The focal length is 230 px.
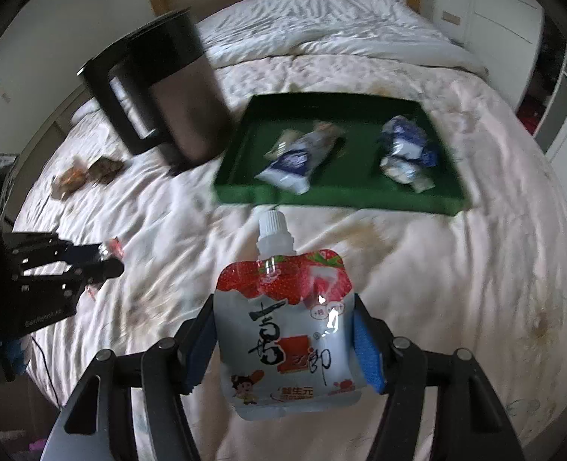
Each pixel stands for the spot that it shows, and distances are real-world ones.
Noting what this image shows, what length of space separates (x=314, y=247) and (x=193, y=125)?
0.777ft

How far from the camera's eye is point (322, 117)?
346mm

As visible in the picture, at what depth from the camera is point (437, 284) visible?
194 millimetres

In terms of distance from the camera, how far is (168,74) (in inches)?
8.10

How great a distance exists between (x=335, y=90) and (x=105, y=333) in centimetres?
56.0

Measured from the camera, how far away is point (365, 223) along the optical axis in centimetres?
23.9

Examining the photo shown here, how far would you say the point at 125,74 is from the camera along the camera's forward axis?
180 mm

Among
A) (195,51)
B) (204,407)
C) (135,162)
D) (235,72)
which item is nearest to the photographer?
(204,407)

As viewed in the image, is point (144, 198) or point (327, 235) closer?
point (327, 235)

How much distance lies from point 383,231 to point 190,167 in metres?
0.287

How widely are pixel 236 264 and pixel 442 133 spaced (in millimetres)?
384

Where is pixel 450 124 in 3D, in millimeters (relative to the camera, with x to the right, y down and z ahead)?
(308, -197, 310)

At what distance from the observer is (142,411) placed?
16.1cm

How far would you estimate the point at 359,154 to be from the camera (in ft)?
0.965

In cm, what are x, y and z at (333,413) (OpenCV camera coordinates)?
(4.5, 16.5, 15.7)

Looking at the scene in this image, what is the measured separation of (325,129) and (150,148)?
22.8cm

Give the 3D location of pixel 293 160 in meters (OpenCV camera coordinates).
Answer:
(0.011, -0.075, 0.243)

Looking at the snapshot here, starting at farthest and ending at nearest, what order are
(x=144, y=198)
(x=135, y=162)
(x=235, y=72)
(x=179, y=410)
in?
(x=235, y=72)
(x=135, y=162)
(x=144, y=198)
(x=179, y=410)

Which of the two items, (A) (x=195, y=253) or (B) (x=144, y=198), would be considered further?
(B) (x=144, y=198)

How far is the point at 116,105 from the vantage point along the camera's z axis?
173 mm

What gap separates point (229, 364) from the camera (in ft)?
0.298

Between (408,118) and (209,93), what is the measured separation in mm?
335

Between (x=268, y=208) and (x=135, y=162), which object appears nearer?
(x=268, y=208)
